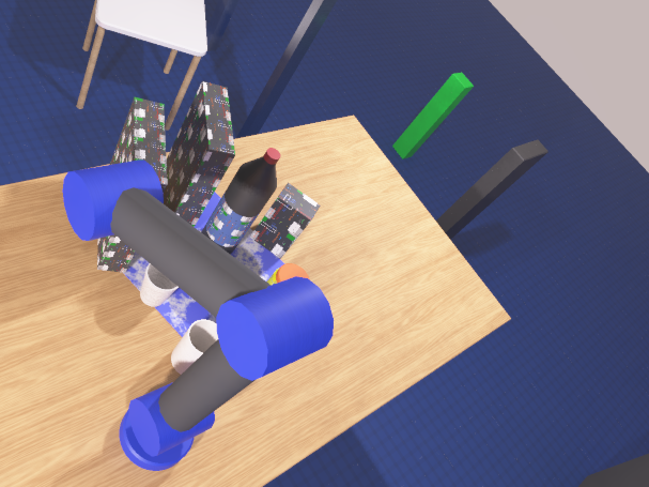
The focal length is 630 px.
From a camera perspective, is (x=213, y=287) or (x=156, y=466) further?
(x=156, y=466)

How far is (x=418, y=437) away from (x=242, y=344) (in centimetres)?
192.1

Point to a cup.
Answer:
[152,292]

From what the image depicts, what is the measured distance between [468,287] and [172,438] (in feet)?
3.44

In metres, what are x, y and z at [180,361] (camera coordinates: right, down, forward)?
(-0.278, 0.227, 1.196)

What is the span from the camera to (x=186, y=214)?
4.363 ft

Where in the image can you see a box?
(284,221)

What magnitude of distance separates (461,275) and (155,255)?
1174 millimetres

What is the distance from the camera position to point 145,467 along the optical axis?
3.529 feet

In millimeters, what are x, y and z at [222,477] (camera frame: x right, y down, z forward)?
(-187, 432, 1148)

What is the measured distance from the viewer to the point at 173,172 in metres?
1.38

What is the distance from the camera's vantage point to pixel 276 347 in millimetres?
725

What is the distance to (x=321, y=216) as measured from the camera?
1675 millimetres

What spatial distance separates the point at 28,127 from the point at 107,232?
1822 mm

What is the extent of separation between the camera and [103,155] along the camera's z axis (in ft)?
8.25

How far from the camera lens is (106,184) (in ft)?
2.78

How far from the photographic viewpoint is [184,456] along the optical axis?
110.6 centimetres

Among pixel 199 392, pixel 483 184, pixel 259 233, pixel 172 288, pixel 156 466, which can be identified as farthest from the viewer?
pixel 483 184

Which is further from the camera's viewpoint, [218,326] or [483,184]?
[483,184]

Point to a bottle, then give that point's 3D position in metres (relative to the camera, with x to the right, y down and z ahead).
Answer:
(243, 201), at (-0.168, -0.086, 1.290)
